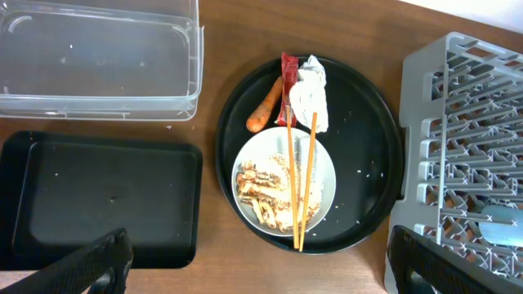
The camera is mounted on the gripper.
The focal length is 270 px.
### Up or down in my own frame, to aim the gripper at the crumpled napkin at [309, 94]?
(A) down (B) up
(A) down

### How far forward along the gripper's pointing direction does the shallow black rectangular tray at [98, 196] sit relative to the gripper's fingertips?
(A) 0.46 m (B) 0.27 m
(B) 0.27 m

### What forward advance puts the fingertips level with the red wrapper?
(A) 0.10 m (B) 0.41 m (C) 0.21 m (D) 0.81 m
(B) 0.41 m

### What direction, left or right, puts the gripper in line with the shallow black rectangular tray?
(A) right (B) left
(B) left

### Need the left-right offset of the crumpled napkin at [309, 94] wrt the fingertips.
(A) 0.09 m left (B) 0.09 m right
(B) 0.09 m right

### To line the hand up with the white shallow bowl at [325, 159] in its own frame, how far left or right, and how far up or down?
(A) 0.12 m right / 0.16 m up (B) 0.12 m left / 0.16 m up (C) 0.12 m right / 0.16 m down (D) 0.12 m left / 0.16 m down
(C) 0.12 m right / 0.16 m down

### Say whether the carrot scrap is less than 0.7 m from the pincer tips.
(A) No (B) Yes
(B) Yes

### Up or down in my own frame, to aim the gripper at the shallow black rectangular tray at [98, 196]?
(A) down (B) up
(A) down

